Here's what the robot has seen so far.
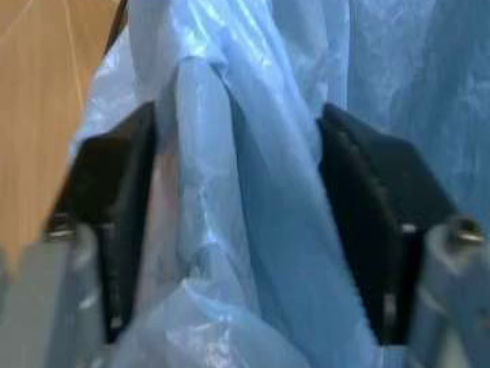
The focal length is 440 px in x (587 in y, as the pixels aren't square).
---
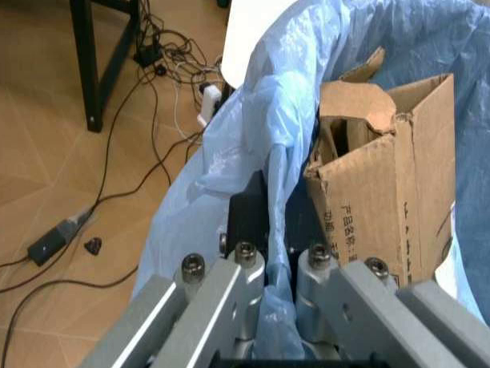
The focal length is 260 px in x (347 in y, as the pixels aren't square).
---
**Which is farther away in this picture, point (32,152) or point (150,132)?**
Point (150,132)

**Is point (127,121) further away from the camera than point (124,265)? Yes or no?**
Yes

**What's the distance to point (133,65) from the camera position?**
148.8cm

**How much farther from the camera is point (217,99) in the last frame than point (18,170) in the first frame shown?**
100.0cm

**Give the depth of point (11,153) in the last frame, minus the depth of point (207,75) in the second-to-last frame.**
89.6cm

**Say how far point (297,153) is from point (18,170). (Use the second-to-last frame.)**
26.7cm

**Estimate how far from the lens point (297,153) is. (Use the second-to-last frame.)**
12.7cm

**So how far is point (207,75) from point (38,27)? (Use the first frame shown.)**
31.1cm

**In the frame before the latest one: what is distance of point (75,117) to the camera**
34.0cm

